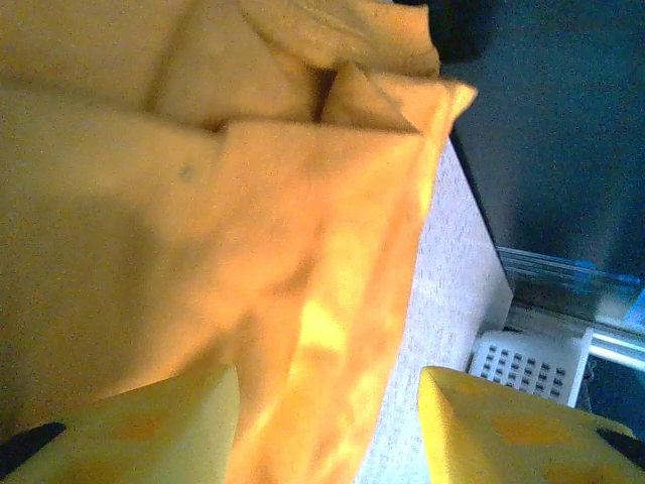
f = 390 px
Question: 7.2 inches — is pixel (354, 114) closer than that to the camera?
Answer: yes

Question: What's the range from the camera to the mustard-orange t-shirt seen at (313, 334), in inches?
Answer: 5.8 inches

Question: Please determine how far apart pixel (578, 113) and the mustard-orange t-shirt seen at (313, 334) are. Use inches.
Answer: 6.9 inches

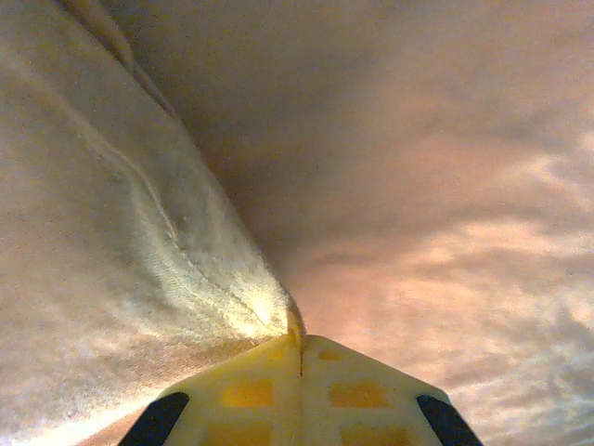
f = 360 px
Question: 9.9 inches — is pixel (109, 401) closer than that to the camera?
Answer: yes

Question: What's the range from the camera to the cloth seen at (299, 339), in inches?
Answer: 3.4 inches

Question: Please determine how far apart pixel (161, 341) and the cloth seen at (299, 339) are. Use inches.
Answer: 1.7 inches

